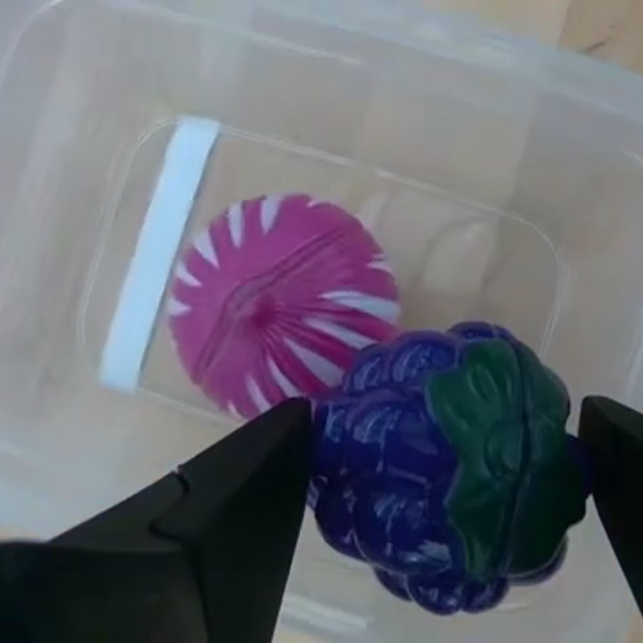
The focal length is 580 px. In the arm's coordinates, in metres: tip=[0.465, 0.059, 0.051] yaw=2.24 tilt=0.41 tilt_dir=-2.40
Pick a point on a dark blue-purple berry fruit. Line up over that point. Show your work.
Dark blue-purple berry fruit: pixel (454, 465)
Spot straight below the gripper: (452, 427)
Gap right in the image ≈ 0.000 m
Gap up in the image ≈ -0.004 m
Image right, in the arm's axes = (cos(yaw), sin(yaw)) = (cos(2.24), sin(2.24)) = (-0.620, 0.784)
Image up, in the arm's axes = (-sin(yaw), cos(yaw)) = (-0.784, -0.620)
Move = gap right × image right + gap up × image up = 0.000 × (-0.620, 0.784) + (-0.004) × (-0.784, -0.620) = (0.003, 0.002) m
Goal = tip + move = (0.465, 0.059) + (0.003, 0.002) = (0.468, 0.061) m
Length of the move = √(0.003² + 0.002²) = 0.004 m
Lined up before the move (within 0.02 m)? 0.004 < 0.02, so yes
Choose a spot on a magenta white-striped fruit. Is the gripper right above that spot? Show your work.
Magenta white-striped fruit: pixel (279, 304)
Spot straight below the gripper: (452, 427)
Gap right in the image ≈ -0.037 m
Gap up in the image ≈ 0.026 m
Image right, in the arm's axes = (cos(yaw), sin(yaw)) = (cos(2.24), sin(2.24)) = (-0.620, 0.784)
Image up, in the arm's axes = (-sin(yaw), cos(yaw)) = (-0.784, -0.620)
Move = gap right × image right + gap up × image up = -0.037 × (-0.620, 0.784) + 0.026 × (-0.784, -0.620) = (0.003, -0.045) m
Goal = tip + move = (0.465, 0.059) + (0.003, -0.045) = (0.468, 0.014) m
Length of the move = √(0.003² + (-0.045)²) = 0.045 m
Lined up (within 0.02 m)? 0.045 ≥ 0.02, so no
